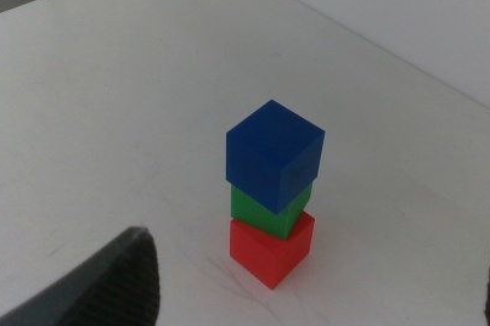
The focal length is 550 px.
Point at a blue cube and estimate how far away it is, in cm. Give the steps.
Position in the image: (275, 141)
Endpoints: (235, 127), (312, 181)
Span in pixels = sqrt((312 - 235)^2 + (181 - 127)^2) = 94 px
Actual span: about 7.2 cm
Depth = focal length * actual span / span in pixels = 550 * 7.2 / 94 = 42.1 cm
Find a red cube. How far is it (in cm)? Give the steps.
Position in the image: (269, 256)
Endpoints: (231, 256), (309, 248)
Span in pixels = sqrt((309 - 231)^2 + (256 - 248)^2) = 78 px
Actual span: about 6.7 cm
Depth = focal length * actual span / span in pixels = 550 * 6.7 / 78 = 47.2 cm
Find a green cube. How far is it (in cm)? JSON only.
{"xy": [247, 211], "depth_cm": 42.9}
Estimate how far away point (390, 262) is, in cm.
49.6
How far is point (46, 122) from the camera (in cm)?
57.4
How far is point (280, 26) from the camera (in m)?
0.74
